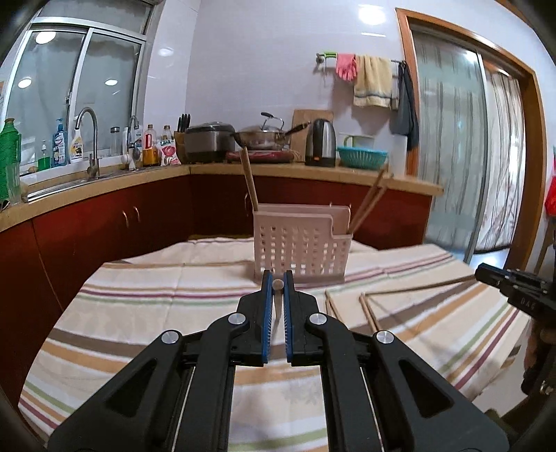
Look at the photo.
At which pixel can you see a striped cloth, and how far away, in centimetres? (156,313), 30.0 centimeters
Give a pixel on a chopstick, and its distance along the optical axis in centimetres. (278,286), 11.5 centimeters
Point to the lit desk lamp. lit desk lamp not found
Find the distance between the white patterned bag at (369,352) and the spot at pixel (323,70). not in view
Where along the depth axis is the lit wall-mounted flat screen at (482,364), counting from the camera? not visible
